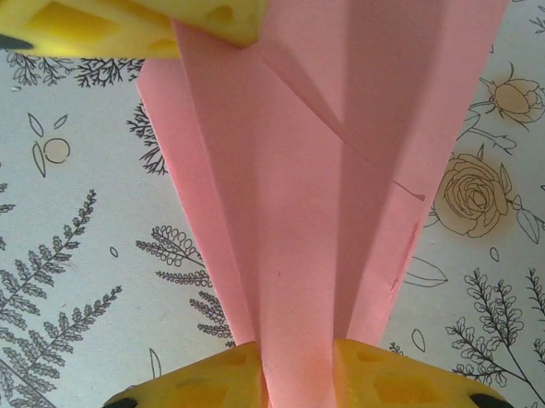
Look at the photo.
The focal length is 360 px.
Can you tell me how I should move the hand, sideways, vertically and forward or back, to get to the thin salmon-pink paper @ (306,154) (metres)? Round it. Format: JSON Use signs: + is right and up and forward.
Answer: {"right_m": 0.00, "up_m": 0.05, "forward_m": 0.02}
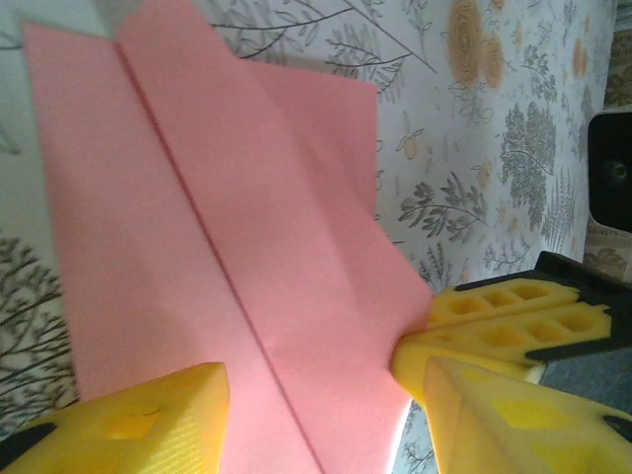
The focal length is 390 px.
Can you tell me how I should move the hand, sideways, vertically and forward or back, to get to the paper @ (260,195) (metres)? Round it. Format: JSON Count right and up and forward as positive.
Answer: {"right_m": -0.02, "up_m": 0.04, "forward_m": 0.03}
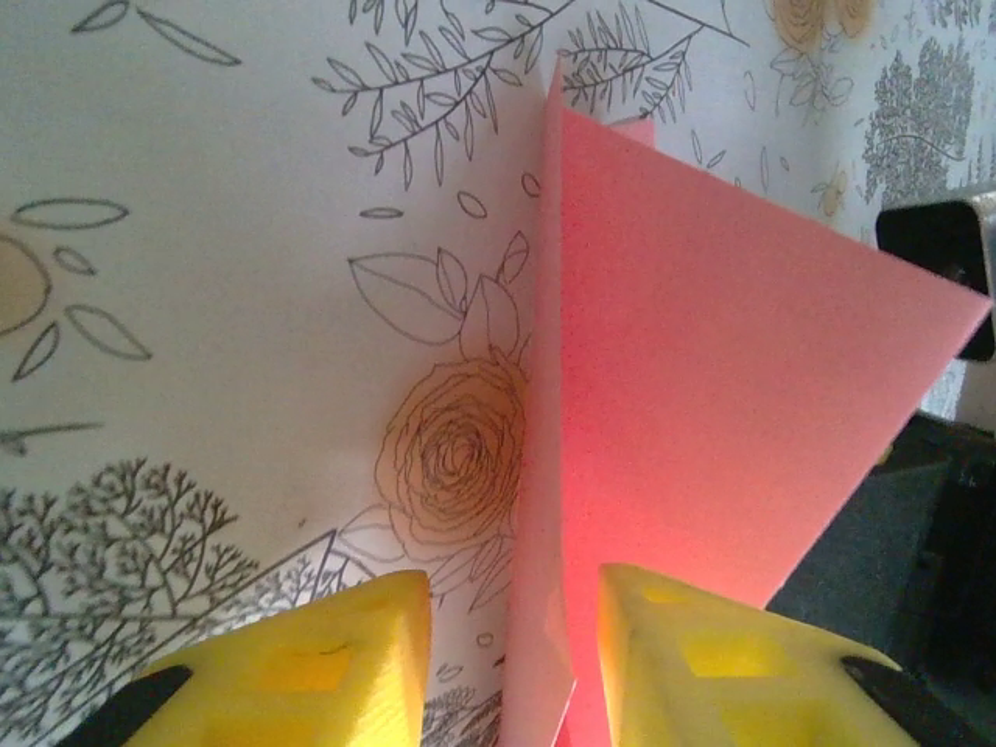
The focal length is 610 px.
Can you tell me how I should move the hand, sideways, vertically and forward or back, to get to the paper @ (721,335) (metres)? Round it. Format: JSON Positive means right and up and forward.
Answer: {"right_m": 0.04, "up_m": 0.03, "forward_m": 0.04}
